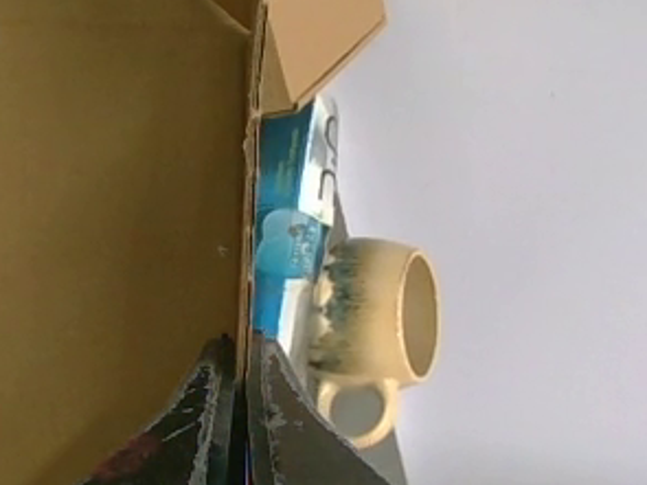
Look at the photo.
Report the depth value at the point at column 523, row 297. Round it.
0.70 m
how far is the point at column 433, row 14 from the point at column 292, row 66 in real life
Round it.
0.19 m
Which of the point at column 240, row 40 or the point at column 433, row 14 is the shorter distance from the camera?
The point at column 240, row 40
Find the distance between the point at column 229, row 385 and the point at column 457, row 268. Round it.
0.60 m
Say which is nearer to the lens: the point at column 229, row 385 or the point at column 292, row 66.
The point at column 229, row 385
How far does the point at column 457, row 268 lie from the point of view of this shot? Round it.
0.71 m
